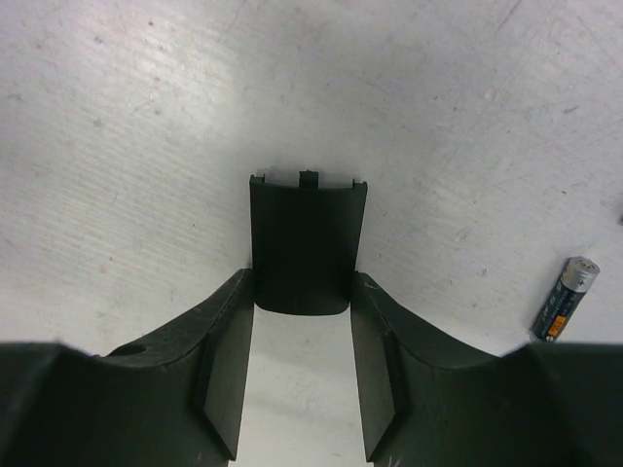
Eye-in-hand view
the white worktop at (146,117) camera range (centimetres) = 12
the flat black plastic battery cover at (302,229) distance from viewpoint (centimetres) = 13
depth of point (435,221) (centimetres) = 14
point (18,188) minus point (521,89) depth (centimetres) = 2
